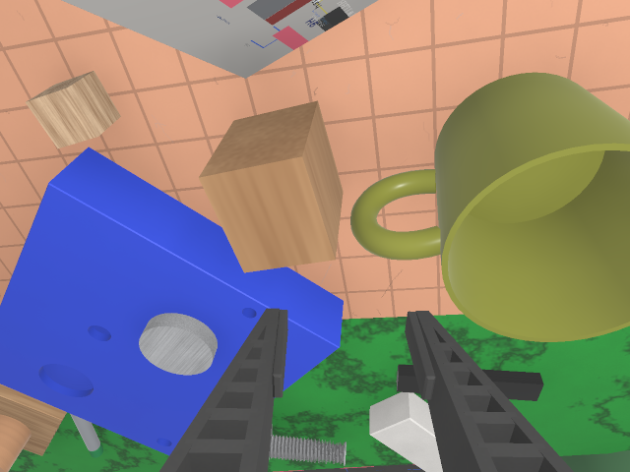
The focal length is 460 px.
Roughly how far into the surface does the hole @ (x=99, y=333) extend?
roughly 5 mm
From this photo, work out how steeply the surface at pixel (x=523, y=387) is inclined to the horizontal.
roughly 2 deg
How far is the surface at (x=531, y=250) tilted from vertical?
roughly 4 deg
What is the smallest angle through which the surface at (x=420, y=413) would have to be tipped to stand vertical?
roughly 0 deg
